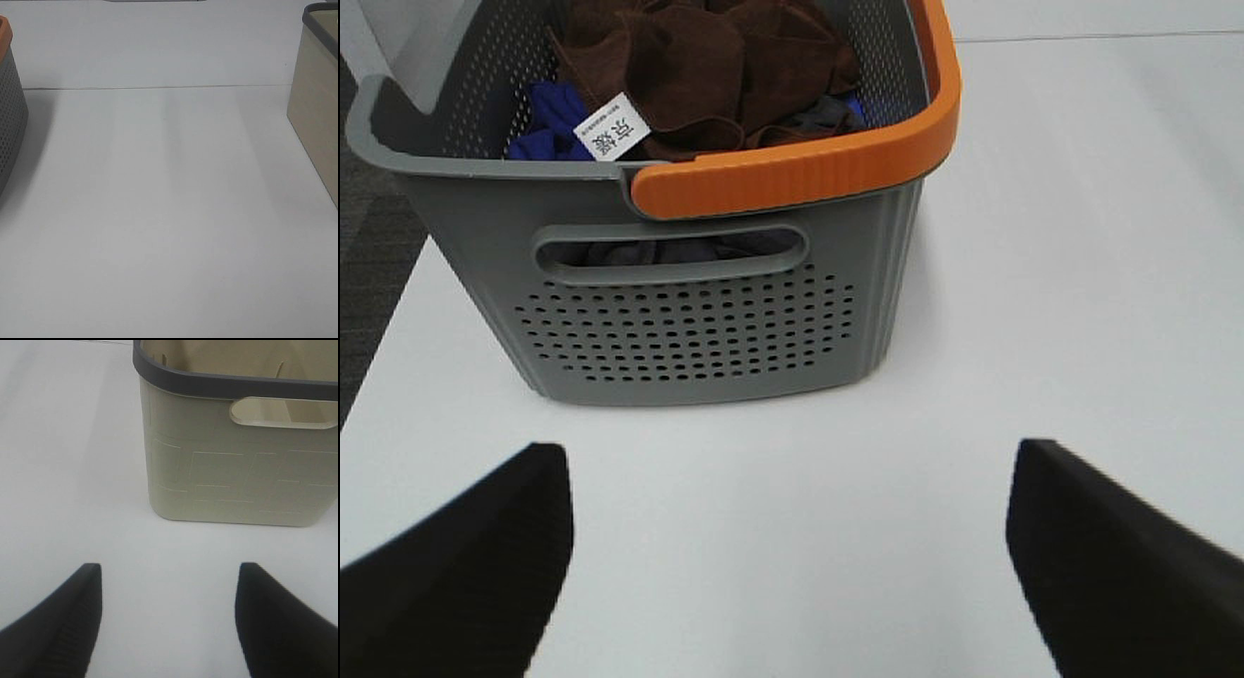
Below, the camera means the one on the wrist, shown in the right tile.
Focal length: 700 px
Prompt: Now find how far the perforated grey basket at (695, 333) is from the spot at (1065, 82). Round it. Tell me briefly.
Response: Straight line: 0.47 m.

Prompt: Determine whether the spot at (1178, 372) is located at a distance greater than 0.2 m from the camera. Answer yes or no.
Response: yes

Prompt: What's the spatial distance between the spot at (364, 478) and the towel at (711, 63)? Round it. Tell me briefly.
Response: Best guess: 0.32 m.

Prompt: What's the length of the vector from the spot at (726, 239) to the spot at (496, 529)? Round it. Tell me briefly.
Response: 0.26 m

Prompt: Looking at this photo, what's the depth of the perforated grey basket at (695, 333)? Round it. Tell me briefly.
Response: Estimated at 0.36 m.

